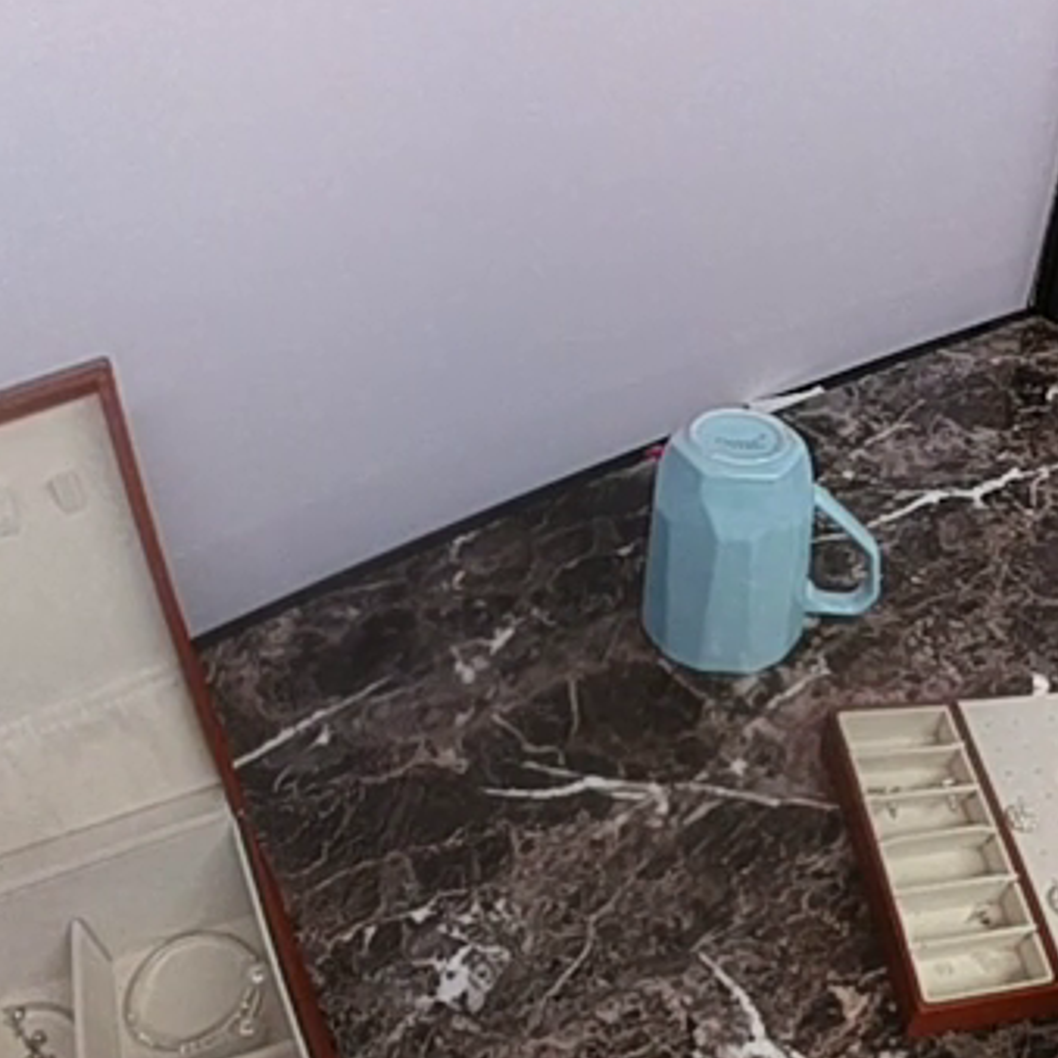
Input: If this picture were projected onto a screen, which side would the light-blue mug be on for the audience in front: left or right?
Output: right
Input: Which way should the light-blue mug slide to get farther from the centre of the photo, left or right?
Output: right
